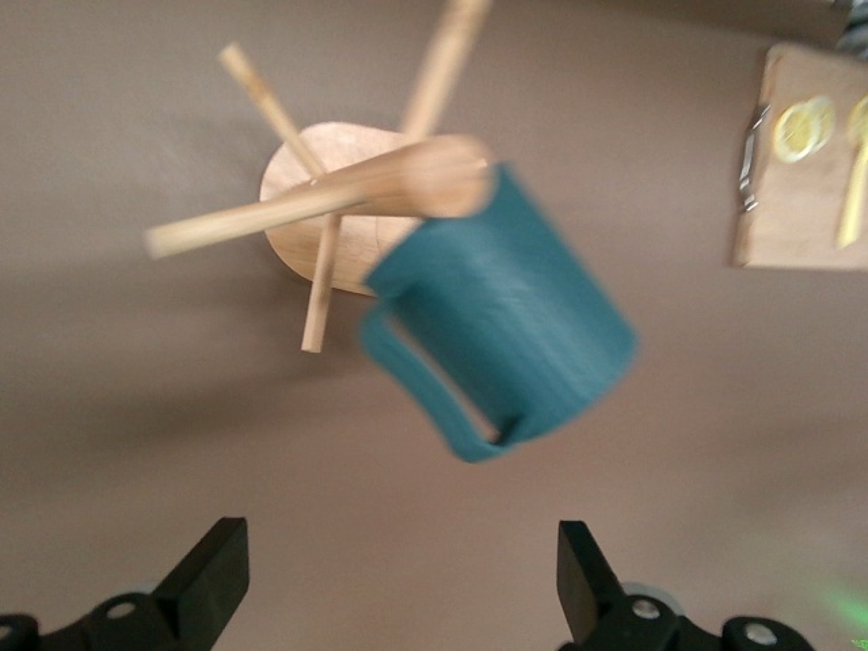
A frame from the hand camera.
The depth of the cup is 193 millimetres.
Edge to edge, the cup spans 81 millimetres.
